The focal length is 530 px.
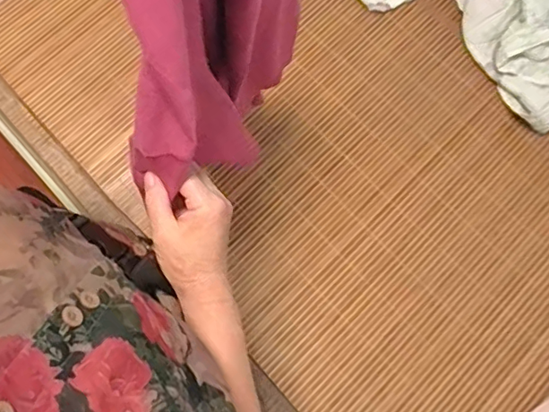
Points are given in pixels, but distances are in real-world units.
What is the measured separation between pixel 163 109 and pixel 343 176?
62.2 cm

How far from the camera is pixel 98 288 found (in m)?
0.325

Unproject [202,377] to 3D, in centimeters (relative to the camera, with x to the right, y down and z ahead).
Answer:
(-4.8, 11.0, 35.5)

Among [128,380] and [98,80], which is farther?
[98,80]

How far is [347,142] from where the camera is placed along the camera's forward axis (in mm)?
974

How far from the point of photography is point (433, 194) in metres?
0.964

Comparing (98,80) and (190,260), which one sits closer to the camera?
(190,260)

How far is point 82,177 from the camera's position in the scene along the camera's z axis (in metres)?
0.905

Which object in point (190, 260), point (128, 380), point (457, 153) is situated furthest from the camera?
point (457, 153)

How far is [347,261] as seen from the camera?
0.926m

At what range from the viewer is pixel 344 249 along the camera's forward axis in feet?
3.047

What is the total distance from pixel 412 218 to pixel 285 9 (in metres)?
0.525

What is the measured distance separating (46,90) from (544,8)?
91.9cm

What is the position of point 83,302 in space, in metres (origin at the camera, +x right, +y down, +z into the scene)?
(-0.113, 0.056, 0.308)

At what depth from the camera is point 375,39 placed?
101.0 cm

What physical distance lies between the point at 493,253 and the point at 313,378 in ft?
1.228

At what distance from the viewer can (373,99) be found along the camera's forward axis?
0.995 m

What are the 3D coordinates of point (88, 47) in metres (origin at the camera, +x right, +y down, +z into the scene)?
(-0.355, -0.302, 0.948)

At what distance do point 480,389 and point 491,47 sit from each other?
589 millimetres

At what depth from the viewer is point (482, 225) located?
965 mm

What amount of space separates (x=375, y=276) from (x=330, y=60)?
1.316 ft

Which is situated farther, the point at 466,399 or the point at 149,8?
the point at 466,399

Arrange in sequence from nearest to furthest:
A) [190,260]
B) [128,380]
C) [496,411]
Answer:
[128,380] → [190,260] → [496,411]
